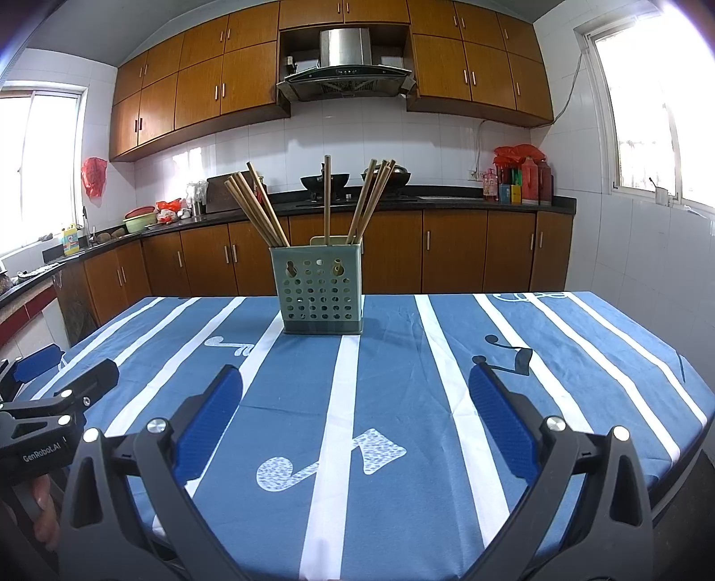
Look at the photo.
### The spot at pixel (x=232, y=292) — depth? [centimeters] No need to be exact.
161 centimeters

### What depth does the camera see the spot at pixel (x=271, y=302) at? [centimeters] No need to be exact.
55 centimeters

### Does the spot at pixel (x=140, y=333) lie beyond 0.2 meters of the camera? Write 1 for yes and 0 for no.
1

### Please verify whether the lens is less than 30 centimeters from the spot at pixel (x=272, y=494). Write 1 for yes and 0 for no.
1

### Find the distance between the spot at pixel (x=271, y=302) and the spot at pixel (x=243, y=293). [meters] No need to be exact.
1.19 meters

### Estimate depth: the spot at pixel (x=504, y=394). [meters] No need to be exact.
0.08 meters

